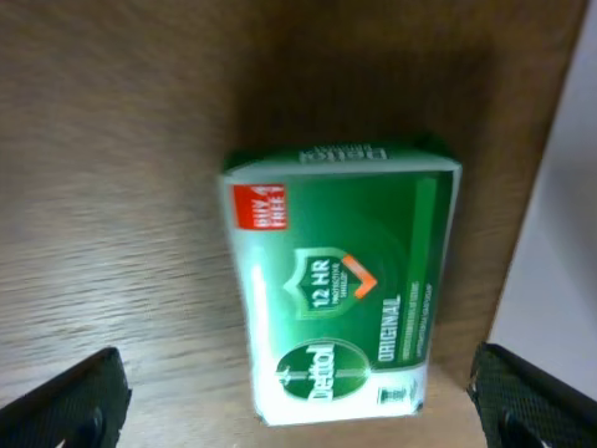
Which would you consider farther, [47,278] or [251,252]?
[47,278]

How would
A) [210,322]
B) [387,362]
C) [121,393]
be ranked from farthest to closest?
1. [210,322]
2. [387,362]
3. [121,393]

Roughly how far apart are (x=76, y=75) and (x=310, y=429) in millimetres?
160

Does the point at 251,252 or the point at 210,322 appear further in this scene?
the point at 210,322

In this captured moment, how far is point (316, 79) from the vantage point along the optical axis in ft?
0.338

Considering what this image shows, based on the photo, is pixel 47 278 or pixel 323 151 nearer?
pixel 323 151

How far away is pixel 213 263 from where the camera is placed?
0.131m

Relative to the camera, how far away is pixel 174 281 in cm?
13.5

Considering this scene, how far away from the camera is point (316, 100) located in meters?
0.106

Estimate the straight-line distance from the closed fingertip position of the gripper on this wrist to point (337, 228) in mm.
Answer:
34

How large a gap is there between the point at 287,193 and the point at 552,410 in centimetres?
6.4

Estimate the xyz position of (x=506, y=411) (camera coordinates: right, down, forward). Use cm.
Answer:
(4.2, 3.8, 8.0)

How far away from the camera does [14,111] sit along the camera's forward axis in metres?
0.106

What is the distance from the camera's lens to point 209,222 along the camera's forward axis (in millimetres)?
123

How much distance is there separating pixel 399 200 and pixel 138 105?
0.071m

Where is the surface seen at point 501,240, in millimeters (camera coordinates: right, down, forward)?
(65, 5, 128)

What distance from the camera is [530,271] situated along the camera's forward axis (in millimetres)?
131

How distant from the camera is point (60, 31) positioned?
0.097m

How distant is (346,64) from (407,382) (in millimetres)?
93

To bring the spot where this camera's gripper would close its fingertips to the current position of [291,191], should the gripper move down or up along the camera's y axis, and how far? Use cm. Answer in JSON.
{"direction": "up", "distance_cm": 4.1}

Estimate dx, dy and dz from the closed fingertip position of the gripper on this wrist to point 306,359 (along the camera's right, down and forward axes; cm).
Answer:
(0.2, 0.4, 1.8)

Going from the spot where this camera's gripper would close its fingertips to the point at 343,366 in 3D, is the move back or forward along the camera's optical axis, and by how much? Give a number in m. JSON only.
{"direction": "forward", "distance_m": 0.020}

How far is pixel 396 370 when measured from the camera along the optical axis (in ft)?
0.384

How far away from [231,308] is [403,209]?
0.245ft

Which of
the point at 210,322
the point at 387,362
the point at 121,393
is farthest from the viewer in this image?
the point at 210,322

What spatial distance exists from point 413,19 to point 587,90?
5.0 centimetres

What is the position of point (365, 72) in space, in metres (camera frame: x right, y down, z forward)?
(0.017, -0.039, 0.103)
